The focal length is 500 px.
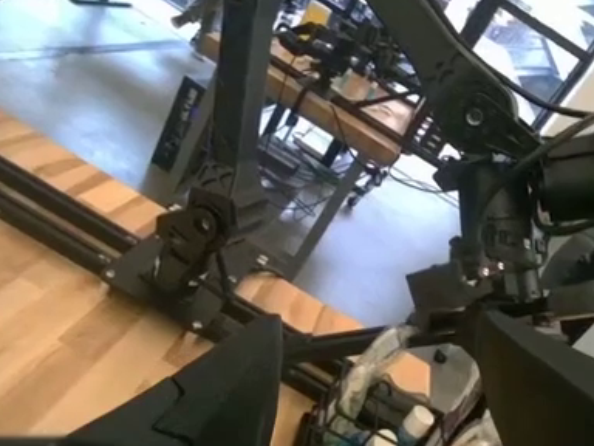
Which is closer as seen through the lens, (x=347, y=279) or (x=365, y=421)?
(x=365, y=421)

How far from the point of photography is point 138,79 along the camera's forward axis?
3358 millimetres

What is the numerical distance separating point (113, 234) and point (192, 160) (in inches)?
53.67

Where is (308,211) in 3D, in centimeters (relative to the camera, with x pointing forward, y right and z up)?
(266.3, 6.6, 5.9)

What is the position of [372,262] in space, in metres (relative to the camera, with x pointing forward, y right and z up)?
(2.801, 0.427, -0.224)

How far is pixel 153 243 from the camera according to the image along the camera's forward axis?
0.619 metres

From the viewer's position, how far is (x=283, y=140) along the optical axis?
9.867ft

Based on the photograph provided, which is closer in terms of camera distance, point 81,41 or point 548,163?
point 548,163

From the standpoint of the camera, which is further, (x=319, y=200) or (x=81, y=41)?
(x=81, y=41)

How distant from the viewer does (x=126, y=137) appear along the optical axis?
2628 mm

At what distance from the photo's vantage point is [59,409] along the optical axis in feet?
1.391

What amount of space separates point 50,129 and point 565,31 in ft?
11.257

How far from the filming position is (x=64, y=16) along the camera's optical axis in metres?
3.666

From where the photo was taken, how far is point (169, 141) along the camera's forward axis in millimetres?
2472

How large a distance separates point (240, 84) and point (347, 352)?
0.965 feet

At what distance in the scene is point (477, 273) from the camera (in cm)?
35.6

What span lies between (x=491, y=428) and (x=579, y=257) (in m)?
0.186

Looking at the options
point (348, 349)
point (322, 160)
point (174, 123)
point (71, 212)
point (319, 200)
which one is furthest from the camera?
point (322, 160)

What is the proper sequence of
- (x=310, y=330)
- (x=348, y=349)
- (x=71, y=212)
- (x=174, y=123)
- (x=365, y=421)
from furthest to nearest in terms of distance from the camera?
(x=174, y=123) > (x=310, y=330) > (x=71, y=212) > (x=348, y=349) > (x=365, y=421)

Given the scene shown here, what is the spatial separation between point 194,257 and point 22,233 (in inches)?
7.86

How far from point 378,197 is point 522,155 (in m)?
3.360

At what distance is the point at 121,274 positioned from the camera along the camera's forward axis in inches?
21.89

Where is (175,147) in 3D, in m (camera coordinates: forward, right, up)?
(2.465, -0.573, 0.355)
